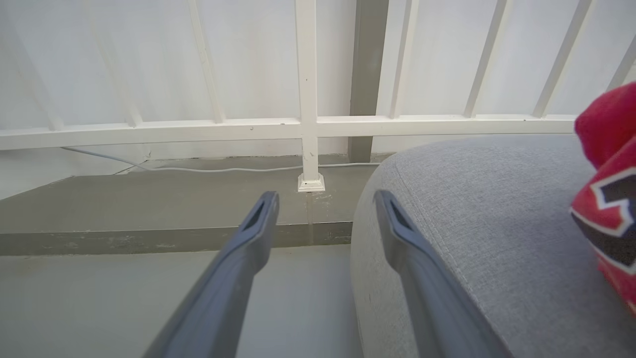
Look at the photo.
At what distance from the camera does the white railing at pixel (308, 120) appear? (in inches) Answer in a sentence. The z-distance from the camera to the white railing at pixel (308, 120) is 22.0 in.
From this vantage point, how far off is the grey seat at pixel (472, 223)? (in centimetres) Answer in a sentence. Relative to the camera, the grey seat at pixel (472, 223) sits at a depth of 18.2 cm.
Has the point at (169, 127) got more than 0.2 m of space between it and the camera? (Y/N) Y
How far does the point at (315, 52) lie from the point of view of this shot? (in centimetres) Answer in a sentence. The distance between the lens and the point at (315, 52) is 48.6 cm.
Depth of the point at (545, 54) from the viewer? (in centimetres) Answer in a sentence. Measured from the camera, the point at (545, 54) is 74.6 cm away.
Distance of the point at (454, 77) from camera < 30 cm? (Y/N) N
